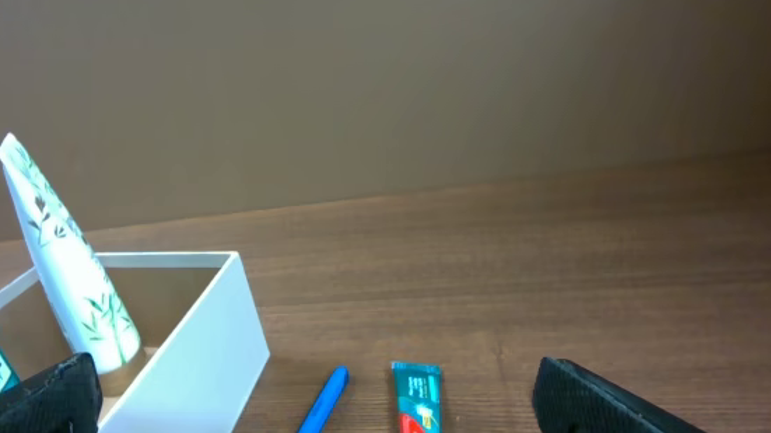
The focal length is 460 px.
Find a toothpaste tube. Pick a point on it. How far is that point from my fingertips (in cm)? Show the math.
Where the fingertips would meet: pixel (327, 377), depth ≈ 9.5 cm
Toothpaste tube: pixel (419, 377), depth ≈ 32.0 cm
Forward = object depth - fingertip depth = 32.0 - 9.5 = 22.5 cm
Right of the fingertips ≈ 6.4 cm
Down from the fingertips ≈ 8.3 cm
Distance = √(forward² + right² + down²) = √(22.5² + 6.4² + 8.3²) = 24.8 cm
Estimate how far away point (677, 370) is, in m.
0.299
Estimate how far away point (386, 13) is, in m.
0.525
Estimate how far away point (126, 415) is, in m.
0.217
